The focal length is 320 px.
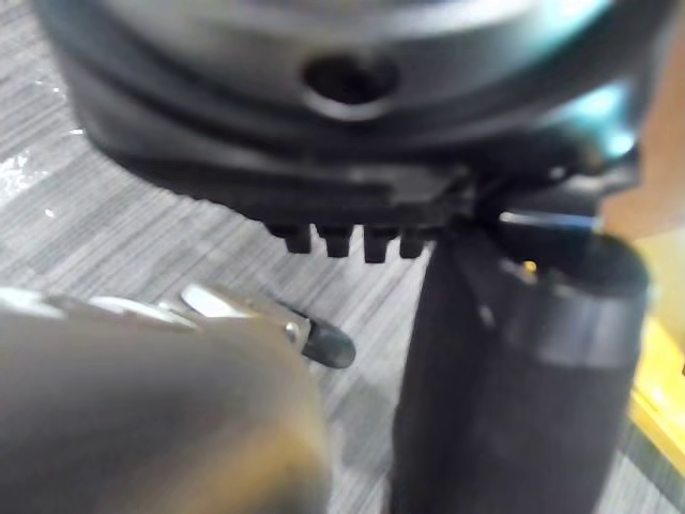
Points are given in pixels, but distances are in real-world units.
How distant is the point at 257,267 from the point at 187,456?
1.710 feet

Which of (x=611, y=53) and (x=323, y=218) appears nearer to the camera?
(x=611, y=53)

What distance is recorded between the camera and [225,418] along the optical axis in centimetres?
11.0

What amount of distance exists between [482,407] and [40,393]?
0.09 meters

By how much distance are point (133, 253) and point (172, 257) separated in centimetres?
6.3

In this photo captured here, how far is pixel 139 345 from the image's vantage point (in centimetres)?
10.8

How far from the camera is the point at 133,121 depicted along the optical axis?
49mm

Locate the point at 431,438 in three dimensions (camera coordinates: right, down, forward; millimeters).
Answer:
(13, 28, 55)

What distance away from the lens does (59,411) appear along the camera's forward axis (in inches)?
2.70

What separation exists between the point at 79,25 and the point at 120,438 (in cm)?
8.1

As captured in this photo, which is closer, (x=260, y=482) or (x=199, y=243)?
(x=260, y=482)

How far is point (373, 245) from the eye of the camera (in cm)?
15.1

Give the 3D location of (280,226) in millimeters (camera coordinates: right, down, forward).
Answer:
(-24, -15, 100)

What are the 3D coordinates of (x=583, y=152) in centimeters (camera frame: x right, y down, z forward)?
(3.5, -1.9, 5.0)

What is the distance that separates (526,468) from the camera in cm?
4.8

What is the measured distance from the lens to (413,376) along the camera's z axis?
0.06 metres

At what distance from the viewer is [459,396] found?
0.05m

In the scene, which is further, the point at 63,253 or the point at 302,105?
the point at 63,253

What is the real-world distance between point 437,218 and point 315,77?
0.123 ft

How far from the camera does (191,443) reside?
91mm

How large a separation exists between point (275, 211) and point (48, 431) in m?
0.06

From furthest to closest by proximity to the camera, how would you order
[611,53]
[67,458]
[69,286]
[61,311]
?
[69,286] > [61,311] > [67,458] > [611,53]

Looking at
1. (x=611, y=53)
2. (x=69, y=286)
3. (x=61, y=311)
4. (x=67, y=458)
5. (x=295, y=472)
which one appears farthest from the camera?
(x=69, y=286)
